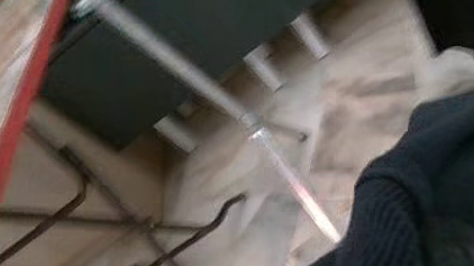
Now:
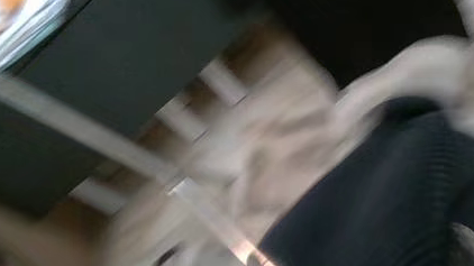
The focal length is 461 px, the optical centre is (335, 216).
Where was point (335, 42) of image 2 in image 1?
[437, 2]
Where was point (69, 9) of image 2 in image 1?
out of view
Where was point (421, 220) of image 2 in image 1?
on the gripper
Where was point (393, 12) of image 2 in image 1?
out of view
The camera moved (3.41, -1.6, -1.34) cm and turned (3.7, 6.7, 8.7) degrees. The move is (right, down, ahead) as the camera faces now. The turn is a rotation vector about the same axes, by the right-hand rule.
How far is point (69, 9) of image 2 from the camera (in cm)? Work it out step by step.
In image 1: out of view, so can't triangulate
Estimated depth ~ 108.9 cm
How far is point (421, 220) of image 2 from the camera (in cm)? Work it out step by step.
In image 1: it moves with the camera, so can't triangulate
Estimated depth ~ 6.8 cm
